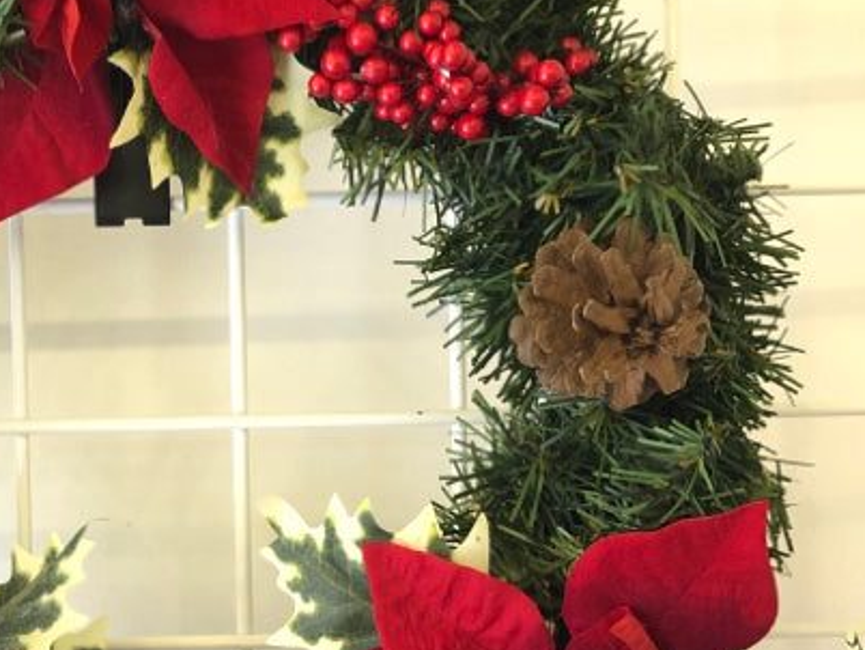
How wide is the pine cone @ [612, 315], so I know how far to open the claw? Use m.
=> The real-world width of the pine cone @ [612, 315] is close to 0.050 m.
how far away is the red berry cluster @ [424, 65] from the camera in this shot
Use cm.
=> Seen from the camera, the red berry cluster @ [424, 65] lies at a depth of 52.2 cm.
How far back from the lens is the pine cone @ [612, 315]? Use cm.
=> The range from the camera to the pine cone @ [612, 315] is 50.2 cm.
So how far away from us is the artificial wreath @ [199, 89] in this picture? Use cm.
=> Looking through the camera, the artificial wreath @ [199, 89] is about 53.0 cm away.
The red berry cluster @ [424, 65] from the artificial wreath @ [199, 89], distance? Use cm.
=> A string stretched from the red berry cluster @ [424, 65] to the artificial wreath @ [199, 89] would measure 6.2 cm.
